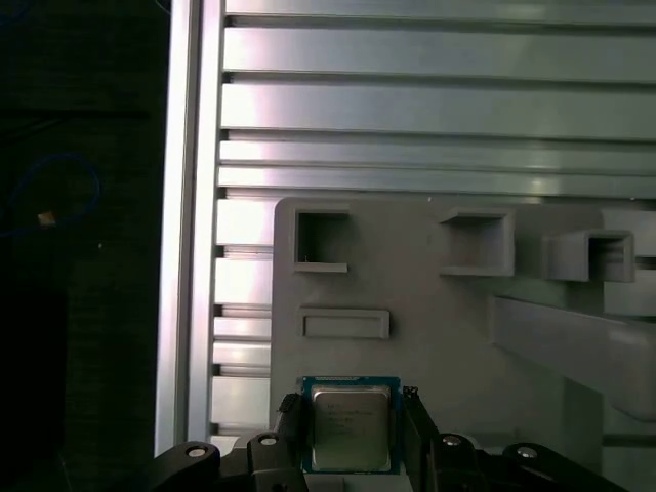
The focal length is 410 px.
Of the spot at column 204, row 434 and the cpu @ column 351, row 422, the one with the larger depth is the spot at column 204, row 434.
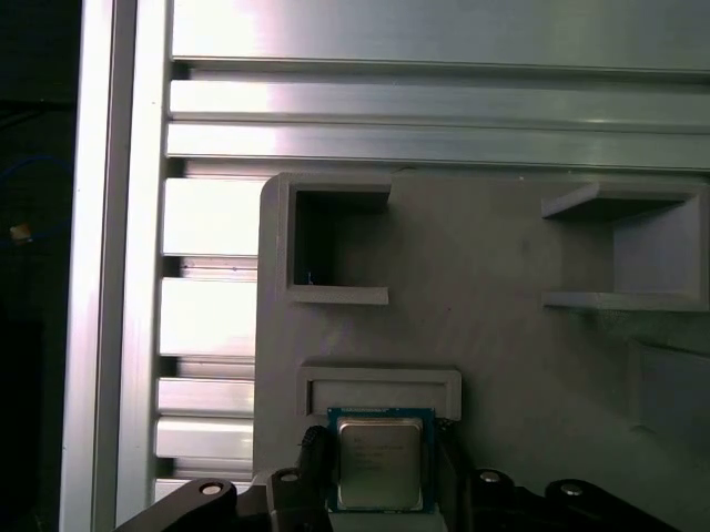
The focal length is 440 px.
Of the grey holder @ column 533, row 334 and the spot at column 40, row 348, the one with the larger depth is the spot at column 40, row 348.
